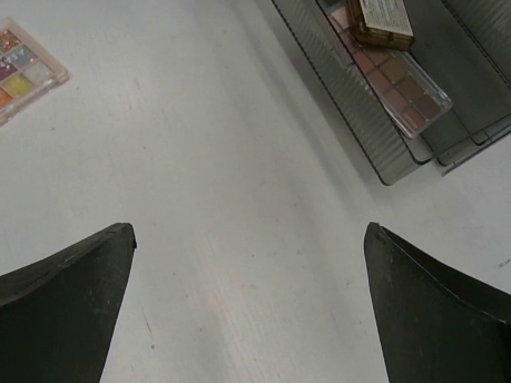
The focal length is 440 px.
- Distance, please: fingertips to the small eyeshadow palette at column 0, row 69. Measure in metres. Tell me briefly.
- I estimate 0.304 meters.
